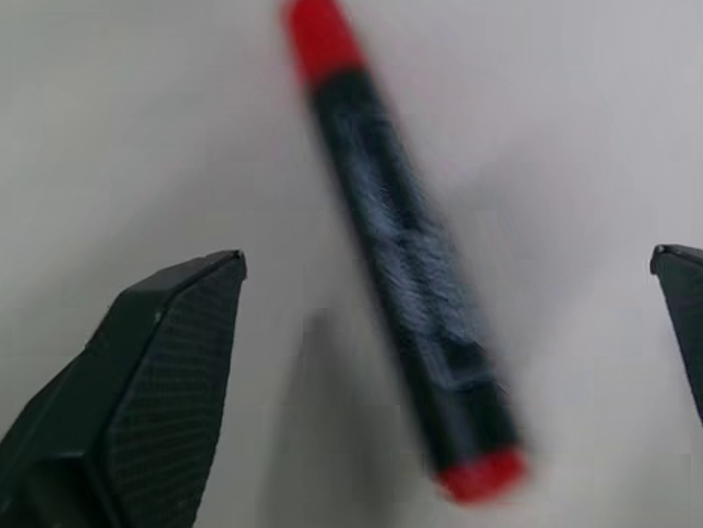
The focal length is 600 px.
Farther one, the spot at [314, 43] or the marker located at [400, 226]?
the spot at [314, 43]
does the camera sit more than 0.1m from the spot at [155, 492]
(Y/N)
N
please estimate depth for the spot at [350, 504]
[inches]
4.1in
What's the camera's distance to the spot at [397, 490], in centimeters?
10.6cm
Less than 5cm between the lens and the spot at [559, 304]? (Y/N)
N
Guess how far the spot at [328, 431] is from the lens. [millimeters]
109mm
